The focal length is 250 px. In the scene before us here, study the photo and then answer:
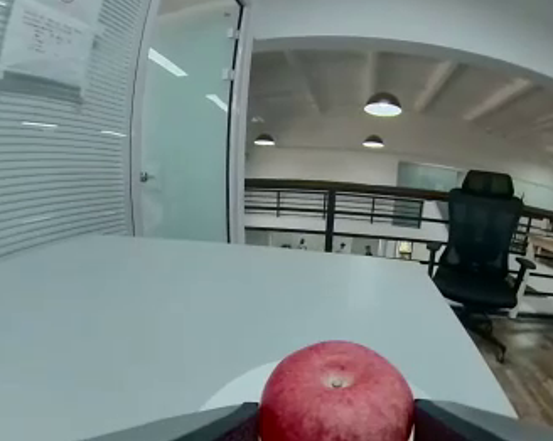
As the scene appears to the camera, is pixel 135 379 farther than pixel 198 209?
No

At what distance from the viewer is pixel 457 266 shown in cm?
144.2

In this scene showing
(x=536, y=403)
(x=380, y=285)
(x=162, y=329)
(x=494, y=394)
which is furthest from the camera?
(x=536, y=403)

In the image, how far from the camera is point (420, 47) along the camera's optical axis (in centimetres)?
169.6

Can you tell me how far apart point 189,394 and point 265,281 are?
0.762 feet

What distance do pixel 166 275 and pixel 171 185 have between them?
1178 millimetres

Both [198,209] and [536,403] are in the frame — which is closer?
[536,403]

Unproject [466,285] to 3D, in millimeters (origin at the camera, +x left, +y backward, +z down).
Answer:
(-1081, -1160, 338)

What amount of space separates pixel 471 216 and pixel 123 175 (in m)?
1.95

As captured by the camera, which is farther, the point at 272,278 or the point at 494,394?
the point at 272,278

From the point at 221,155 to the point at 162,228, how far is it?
29.95 inches

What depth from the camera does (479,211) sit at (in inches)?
53.82

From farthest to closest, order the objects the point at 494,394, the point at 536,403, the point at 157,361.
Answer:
1. the point at 536,403
2. the point at 157,361
3. the point at 494,394

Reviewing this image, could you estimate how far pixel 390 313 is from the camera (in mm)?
258

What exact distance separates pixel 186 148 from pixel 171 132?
0.529 ft

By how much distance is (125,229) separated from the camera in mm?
1054

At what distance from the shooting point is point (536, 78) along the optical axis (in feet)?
4.58

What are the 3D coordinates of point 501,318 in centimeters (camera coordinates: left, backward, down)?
(-181.7, -143.6, 74.1)

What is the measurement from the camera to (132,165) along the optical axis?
1.07 m

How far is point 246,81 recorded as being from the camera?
1.98 meters

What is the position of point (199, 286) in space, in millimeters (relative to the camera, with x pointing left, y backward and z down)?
(110, -356, 90)

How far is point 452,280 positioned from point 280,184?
154.1 cm

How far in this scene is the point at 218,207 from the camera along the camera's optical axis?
76.30 inches
